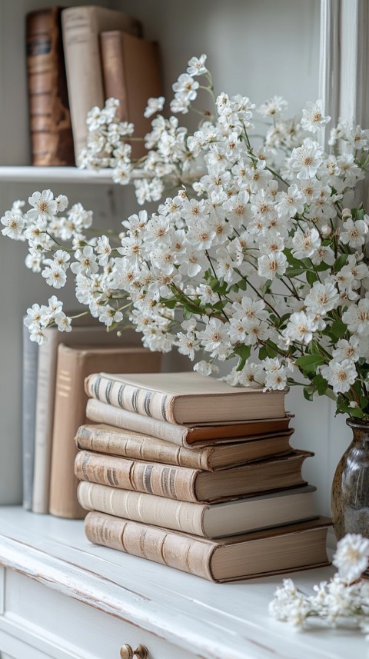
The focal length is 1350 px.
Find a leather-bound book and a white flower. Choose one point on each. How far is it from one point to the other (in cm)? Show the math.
Leather-bound book: at (48, 90), depth ≈ 156.2 cm
White flower: at (306, 159), depth ≈ 123.2 cm
Difference in the image plane ≈ 29.5 cm
Depth difference = 156.2 − 123.2 = 33.0 cm
Distance = √(difference in the image plane² + depth difference²) = √(29.5² + 33.0²) = 44.3 cm
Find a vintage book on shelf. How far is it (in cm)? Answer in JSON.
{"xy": [220, 550], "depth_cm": 126.3}
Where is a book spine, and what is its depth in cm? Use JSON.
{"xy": [28, 414], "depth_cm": 157.8}
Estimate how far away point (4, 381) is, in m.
1.59
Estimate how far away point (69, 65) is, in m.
1.55
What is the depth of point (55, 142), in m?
1.57
